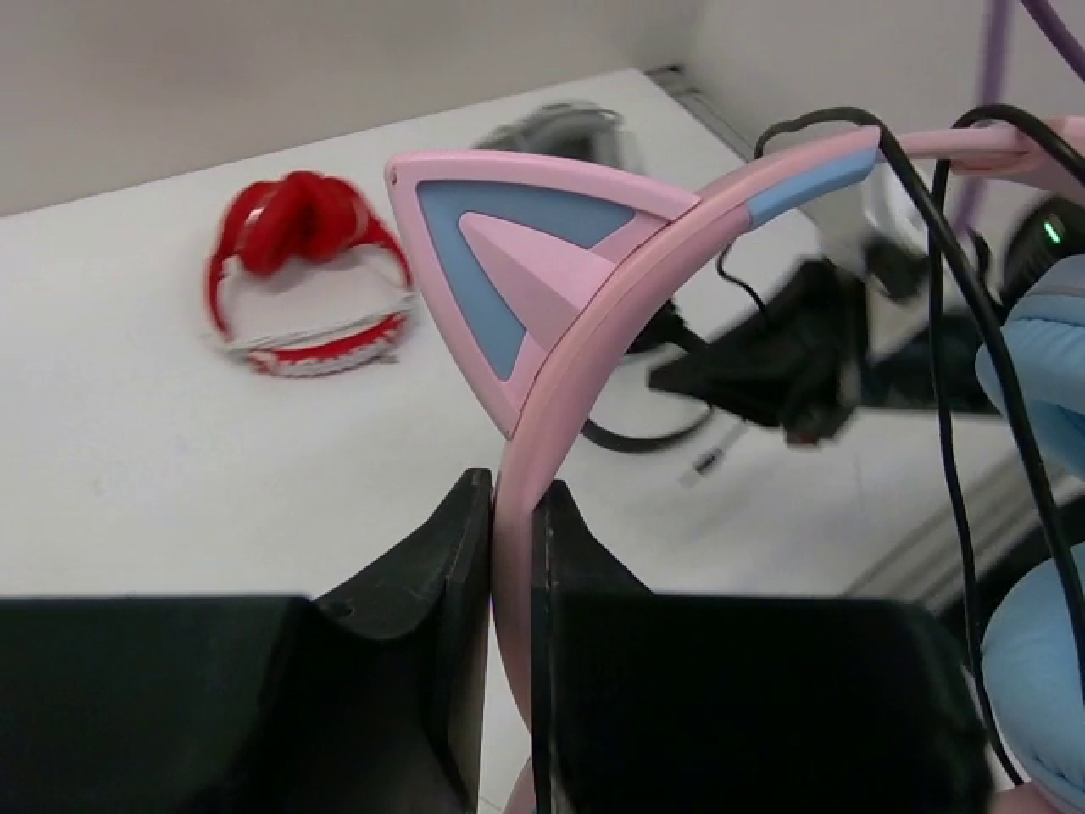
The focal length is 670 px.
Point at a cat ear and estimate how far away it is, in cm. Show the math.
Position in the image: (514, 238)
Edge pixels: (404, 156), (585, 302)
Size in the image = √((585 − 404)² + (302 − 156)²) = 233 px
Physical size ≈ 3.8 cm
Distance = focal length × physical size ÷ size in the image = 670 × 3.8 ÷ 233 = 10.9 cm
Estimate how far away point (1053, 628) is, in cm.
15.5
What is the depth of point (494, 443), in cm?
56.8
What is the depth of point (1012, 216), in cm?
70.9
